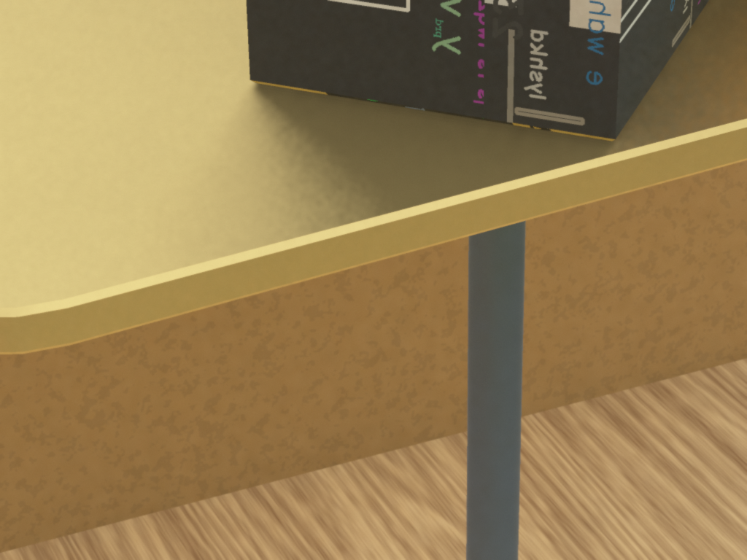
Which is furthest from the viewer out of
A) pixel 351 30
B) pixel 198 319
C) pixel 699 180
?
pixel 699 180

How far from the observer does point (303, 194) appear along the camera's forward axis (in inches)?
13.72

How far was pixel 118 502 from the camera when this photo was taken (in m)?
0.644

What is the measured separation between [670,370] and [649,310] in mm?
26

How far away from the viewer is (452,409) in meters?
0.679

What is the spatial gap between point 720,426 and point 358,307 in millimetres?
125

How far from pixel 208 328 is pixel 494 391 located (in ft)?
0.574

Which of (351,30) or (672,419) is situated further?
(672,419)

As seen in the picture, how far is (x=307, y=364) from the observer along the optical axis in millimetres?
648

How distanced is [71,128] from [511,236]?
11.4 centimetres

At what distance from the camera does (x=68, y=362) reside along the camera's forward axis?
615 mm

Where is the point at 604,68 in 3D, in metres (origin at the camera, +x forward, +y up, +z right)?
(0.356, 0.034, 0.037)

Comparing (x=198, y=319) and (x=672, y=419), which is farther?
(x=672, y=419)

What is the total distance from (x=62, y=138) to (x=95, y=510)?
0.957 feet

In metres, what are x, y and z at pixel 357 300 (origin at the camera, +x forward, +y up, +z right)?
(0.644, -0.006, -0.005)

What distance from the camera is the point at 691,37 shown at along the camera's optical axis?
0.398 metres

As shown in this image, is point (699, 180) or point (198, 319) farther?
point (699, 180)

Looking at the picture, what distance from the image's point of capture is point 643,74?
371 millimetres

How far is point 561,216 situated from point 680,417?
0.080 metres

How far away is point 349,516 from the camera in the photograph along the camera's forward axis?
2.126ft

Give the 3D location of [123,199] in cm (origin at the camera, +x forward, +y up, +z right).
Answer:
(34.8, 1.3, -3.9)

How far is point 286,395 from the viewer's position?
0.650 meters

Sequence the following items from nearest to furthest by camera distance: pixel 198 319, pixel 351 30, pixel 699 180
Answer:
pixel 351 30, pixel 198 319, pixel 699 180
